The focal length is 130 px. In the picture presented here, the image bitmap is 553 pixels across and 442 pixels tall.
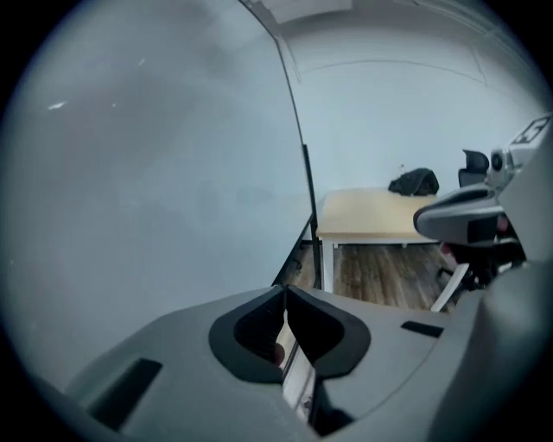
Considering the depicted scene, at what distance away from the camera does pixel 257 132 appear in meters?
0.227

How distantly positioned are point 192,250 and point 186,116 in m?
0.150

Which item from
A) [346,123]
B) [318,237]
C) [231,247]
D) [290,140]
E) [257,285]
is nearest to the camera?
[231,247]

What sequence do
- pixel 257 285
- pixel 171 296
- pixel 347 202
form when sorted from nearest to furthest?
pixel 171 296
pixel 257 285
pixel 347 202

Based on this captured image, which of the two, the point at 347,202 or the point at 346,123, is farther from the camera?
the point at 346,123

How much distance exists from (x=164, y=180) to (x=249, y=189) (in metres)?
0.129

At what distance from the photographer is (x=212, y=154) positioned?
0.143 meters

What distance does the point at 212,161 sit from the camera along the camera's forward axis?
0.472 feet

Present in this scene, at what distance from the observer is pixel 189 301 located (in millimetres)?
112

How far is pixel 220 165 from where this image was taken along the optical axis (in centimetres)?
15.6

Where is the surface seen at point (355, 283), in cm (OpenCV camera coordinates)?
(71.7, 57.8, 104.2)

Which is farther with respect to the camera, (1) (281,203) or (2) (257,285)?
(1) (281,203)

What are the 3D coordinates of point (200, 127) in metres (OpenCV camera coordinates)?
(-0.093, -0.114, 0.122)

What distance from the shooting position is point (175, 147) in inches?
3.96

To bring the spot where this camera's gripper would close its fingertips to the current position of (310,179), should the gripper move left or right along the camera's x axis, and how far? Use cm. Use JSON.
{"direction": "right", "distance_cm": 14.2}

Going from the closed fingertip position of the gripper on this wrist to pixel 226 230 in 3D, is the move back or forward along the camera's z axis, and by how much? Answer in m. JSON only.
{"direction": "forward", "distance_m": 0.057}

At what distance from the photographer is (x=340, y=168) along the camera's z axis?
125.6cm

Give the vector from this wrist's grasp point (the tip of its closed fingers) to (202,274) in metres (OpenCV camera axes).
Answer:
(-0.095, 0.008, 0.022)

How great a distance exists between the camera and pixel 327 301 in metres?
0.074

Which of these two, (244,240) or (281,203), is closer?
(244,240)

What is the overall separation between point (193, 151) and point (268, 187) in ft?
0.540

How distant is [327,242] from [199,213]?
0.607 m

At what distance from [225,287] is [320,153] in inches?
58.89

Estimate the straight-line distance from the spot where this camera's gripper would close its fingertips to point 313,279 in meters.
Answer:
1.301

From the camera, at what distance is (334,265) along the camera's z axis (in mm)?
1320

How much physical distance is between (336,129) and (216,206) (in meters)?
1.504

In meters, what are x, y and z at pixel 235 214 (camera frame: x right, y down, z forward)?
(-0.062, -0.010, 0.183)
